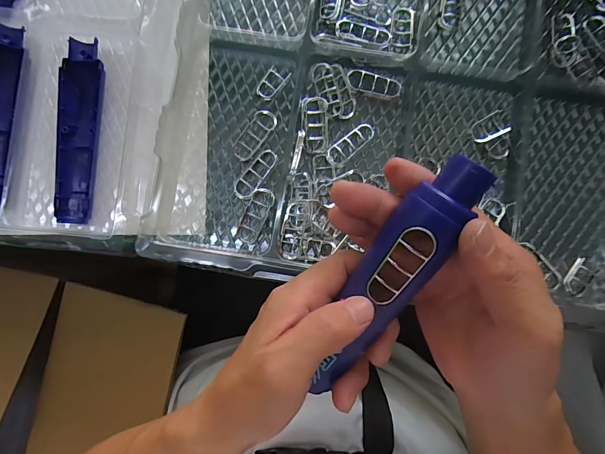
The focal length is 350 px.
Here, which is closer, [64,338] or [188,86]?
[188,86]

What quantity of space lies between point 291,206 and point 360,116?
112mm

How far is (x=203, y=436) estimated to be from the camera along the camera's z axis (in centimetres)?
20.7

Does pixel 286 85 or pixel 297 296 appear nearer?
pixel 297 296

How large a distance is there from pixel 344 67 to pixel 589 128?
0.242m

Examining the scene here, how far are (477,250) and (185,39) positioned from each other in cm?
31.1

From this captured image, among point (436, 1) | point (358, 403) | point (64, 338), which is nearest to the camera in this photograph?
point (358, 403)

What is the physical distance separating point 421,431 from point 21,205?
43.5 centimetres

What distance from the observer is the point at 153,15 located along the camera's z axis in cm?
32.6

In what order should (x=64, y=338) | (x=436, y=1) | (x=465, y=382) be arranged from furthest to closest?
1. (x=64, y=338)
2. (x=436, y=1)
3. (x=465, y=382)

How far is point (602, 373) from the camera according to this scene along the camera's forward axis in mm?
708

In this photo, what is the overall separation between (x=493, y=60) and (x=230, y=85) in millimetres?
257

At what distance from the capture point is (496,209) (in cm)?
32.2

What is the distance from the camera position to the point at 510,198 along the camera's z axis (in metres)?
0.322

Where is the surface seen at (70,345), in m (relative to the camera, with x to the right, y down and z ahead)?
(-0.295, 0.150, 0.444)

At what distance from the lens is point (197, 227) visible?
0.329 metres

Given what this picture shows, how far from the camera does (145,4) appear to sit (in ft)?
1.078

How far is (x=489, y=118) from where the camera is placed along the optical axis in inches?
13.17

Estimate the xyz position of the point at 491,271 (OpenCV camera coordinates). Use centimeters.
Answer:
(9.2, 2.2, 17.0)

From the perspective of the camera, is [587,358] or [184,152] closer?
[184,152]

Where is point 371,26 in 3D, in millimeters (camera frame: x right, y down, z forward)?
(65, -190, 331)

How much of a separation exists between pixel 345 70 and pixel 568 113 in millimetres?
219

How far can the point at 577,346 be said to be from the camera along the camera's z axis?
71.6 cm
